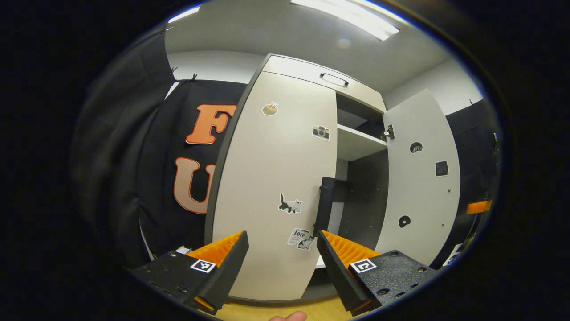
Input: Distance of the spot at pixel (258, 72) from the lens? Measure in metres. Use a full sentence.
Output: The spot at pixel (258, 72) appears at a camera distance of 0.371 m.
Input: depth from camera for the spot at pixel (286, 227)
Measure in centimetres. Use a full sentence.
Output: The spot at pixel (286, 227) lies at roughly 28.4 cm from the camera.
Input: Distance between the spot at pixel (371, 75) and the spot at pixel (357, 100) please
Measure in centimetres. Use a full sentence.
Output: The distance from the spot at pixel (371, 75) to the spot at pixel (357, 100) is 171.5 cm.
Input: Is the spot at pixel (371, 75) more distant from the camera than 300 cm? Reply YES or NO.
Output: NO.
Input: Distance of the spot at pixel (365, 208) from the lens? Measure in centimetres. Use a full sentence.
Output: From the viewpoint of this photo, the spot at pixel (365, 208) is 48.4 cm away.
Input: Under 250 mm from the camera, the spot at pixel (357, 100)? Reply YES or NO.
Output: NO.
